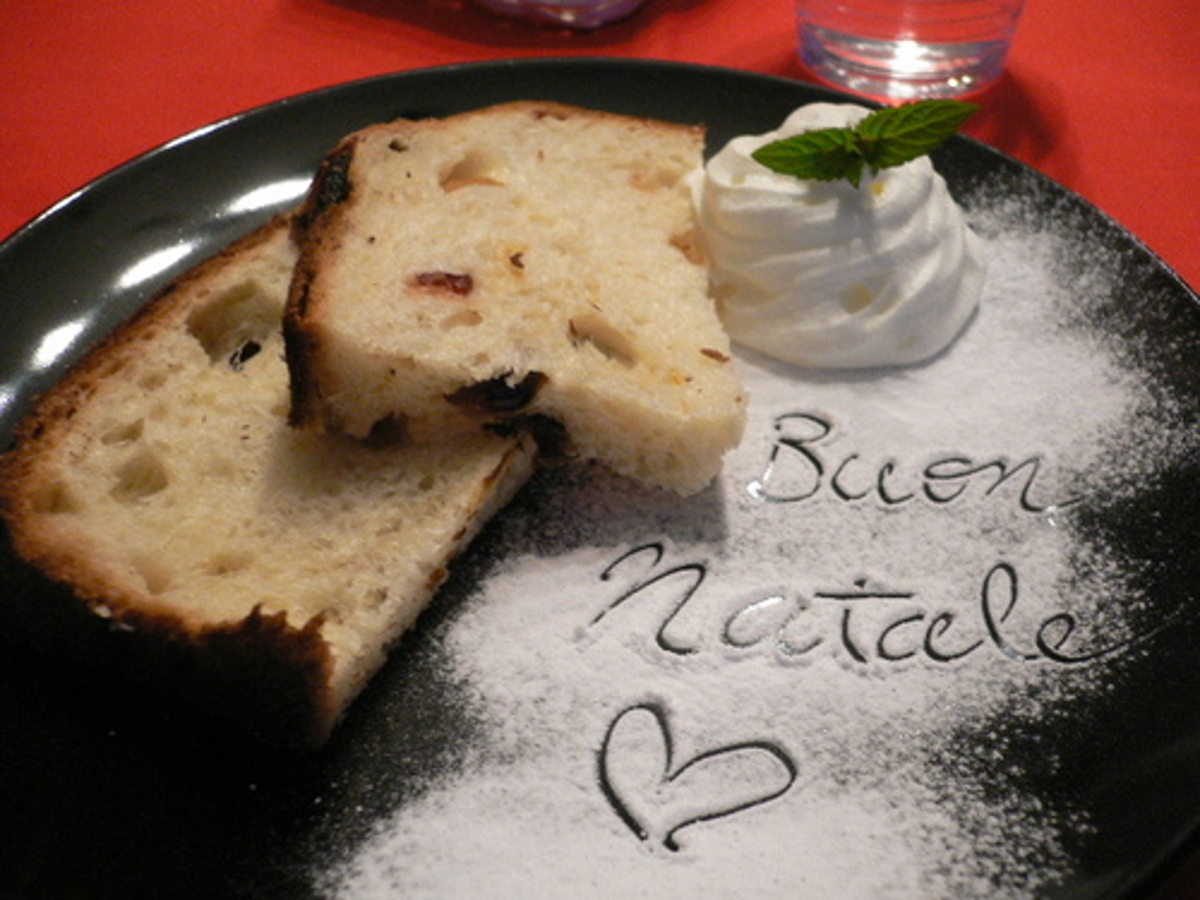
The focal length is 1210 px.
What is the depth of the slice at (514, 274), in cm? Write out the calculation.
Opposite edges: (285, 336), (729, 339)
Actual size ≈ 9.2 cm
Apparent size = √((729 - 285)² + (339 - 336)²) = 444 px
Distance from the camera = focal length × actual size / apparent size = 1210 × 9.2 / 444 = 25.1 cm
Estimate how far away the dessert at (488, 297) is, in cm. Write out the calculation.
Opposite edges: (285, 343), (731, 346)
Actual size ≈ 9.2 cm
Apparent size = √((731 - 285)² + (346 - 343)²) = 446 px
Distance from the camera = focal length × actual size / apparent size = 1210 × 9.2 / 446 = 25.0 cm
